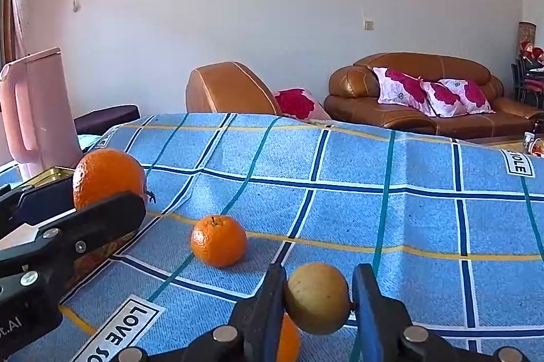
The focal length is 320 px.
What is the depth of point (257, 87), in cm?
132.8
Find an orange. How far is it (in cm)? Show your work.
Pixel: (219, 237)
Opposite edges: (218, 215), (218, 267)
Apparent span = 267 - 215 = 52 px
Physical span ~ 4.2 cm
Distance = focal length * physical span / apparent span = 320 * 4.2 / 52 = 25.8 cm
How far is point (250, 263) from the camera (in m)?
0.255
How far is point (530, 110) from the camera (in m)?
2.654
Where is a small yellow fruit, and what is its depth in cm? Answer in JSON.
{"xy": [317, 298], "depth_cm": 10.1}
